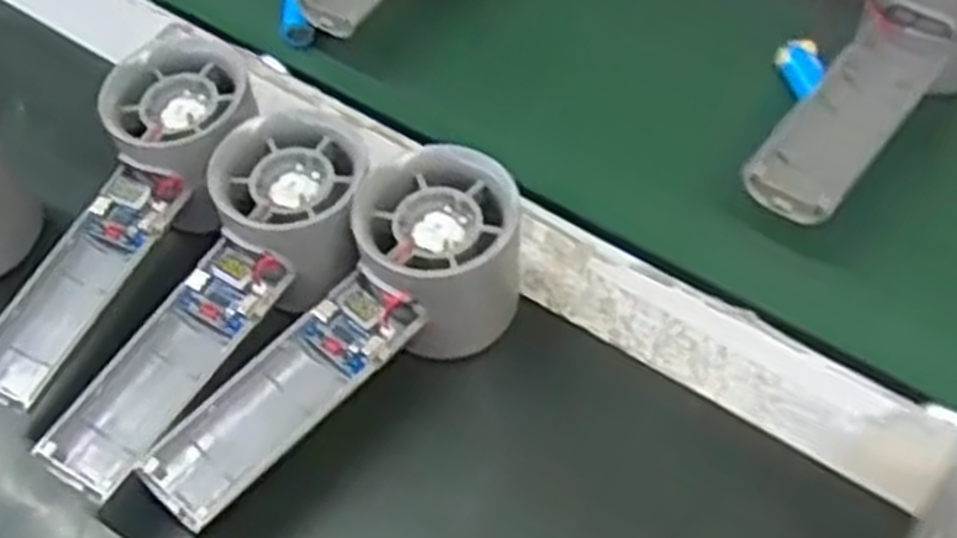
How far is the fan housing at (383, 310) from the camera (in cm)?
37.7
